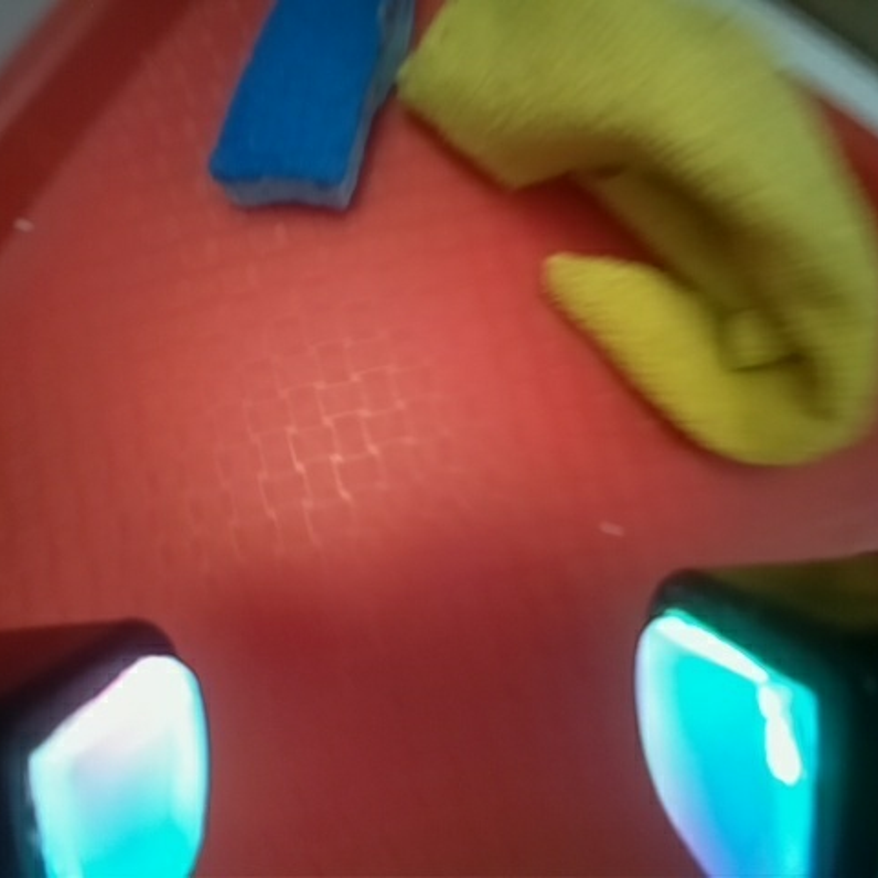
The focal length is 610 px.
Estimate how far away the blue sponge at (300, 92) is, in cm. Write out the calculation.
Physical span ≈ 3.1 cm
Edges: (243, 71), (372, 119)
Span in pixels = √((372 − 243)² + (119 − 71)²) = 138 px
Depth = focal length × physical span ÷ span in pixels = 610 × 3.1 ÷ 138 = 13.7 cm
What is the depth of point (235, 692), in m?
0.128
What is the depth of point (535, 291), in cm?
14.1
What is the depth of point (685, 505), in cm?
13.8
